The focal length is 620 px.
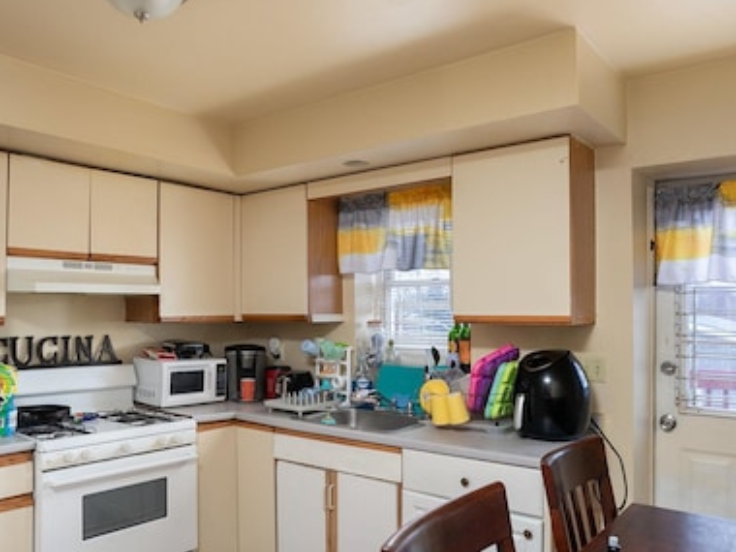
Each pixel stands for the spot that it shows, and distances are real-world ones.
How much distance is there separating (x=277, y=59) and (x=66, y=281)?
131 cm

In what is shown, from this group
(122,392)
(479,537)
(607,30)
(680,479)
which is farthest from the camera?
(122,392)

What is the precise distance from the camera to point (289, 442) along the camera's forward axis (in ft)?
9.13

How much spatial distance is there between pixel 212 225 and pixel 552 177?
5.92 feet

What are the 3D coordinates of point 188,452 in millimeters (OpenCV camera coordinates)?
(-814, 799, 2701)

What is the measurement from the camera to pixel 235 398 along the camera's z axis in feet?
10.8

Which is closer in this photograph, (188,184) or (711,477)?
(711,477)

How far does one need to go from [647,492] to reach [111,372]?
2.56 m

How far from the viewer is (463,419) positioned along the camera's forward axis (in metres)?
2.61

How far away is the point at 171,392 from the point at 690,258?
242 centimetres

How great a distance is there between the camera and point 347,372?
308cm

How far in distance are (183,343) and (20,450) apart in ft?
3.80

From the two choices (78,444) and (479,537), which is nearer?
(479,537)

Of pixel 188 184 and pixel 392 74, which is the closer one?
pixel 392 74

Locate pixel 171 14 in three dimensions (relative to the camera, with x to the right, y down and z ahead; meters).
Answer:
(-0.64, -0.85, 2.03)

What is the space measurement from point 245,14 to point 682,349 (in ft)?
7.18

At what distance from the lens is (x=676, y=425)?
2652 mm

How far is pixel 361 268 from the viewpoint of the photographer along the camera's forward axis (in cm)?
328

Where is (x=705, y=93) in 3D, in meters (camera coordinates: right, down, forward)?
(1.28, -0.69, 2.48)

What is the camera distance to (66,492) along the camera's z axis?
226cm

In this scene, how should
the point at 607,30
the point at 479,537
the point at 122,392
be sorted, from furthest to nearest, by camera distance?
1. the point at 122,392
2. the point at 607,30
3. the point at 479,537

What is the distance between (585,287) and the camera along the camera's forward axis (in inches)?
101

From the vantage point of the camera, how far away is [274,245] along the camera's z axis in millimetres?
3365
